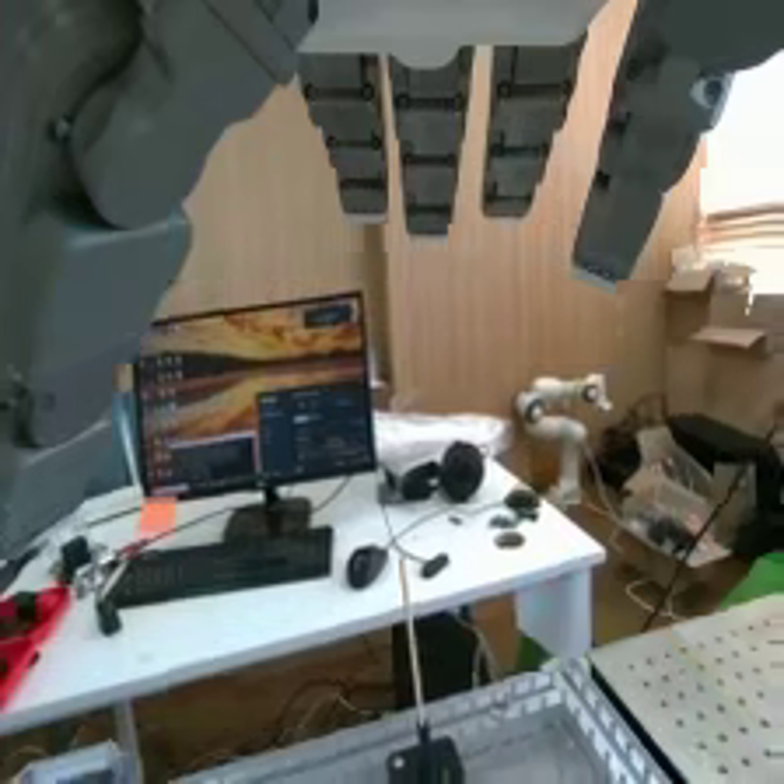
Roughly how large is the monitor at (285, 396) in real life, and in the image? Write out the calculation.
True size ≈ 53.2 cm
Edge pixels: (139, 408), (370, 390)
Size in pixels = √((370 − 139)² + (408 − 390)²) = 232 px
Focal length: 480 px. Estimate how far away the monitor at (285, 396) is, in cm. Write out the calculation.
Depth = focal length × true size ÷ size in pixels = 480 × 53.2 ÷ 232 = 110.1 cm
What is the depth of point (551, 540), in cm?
95.5
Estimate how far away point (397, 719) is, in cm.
52.4
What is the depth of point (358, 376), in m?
1.132
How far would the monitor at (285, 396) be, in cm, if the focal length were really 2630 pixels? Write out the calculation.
Depth = focal length × true size ÷ size in pixels = 2630 × 53.2 ÷ 232 = 603.1 cm
